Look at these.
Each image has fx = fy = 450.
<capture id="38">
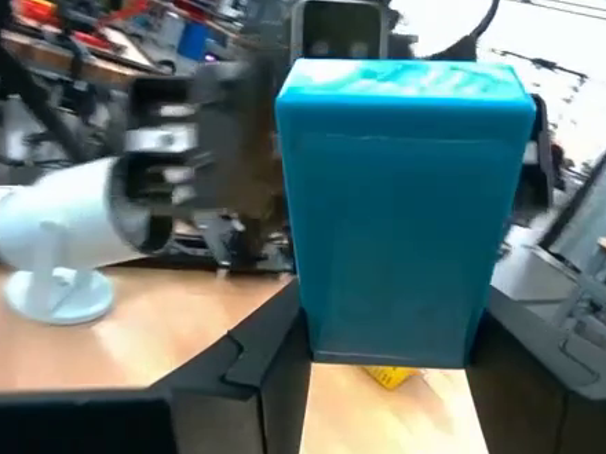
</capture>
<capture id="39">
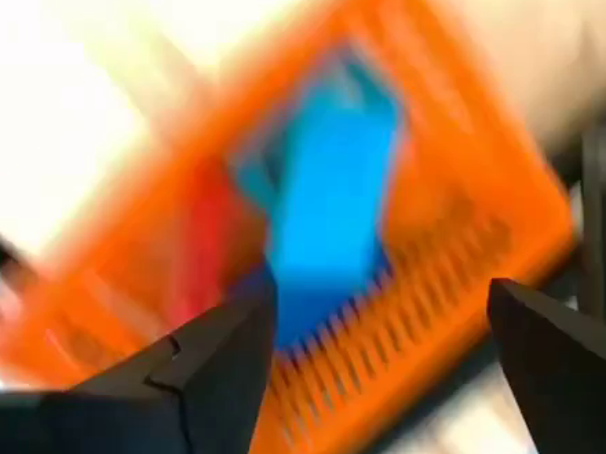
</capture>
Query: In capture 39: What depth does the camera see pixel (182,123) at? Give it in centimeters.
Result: Approximately 16.6 centimeters.
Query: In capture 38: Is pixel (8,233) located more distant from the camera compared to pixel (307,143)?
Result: yes
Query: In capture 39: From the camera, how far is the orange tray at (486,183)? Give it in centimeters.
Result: It's about 16.7 centimeters away.
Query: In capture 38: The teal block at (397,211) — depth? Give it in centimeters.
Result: Somewhere near 7.8 centimeters.
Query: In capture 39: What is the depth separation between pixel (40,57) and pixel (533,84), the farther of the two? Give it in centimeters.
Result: About 3.3 centimeters.
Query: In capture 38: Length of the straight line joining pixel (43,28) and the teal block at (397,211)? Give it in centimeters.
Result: It comes to 193.4 centimeters.
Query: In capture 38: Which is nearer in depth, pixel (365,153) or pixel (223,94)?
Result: Pixel (365,153) is the nearer one.
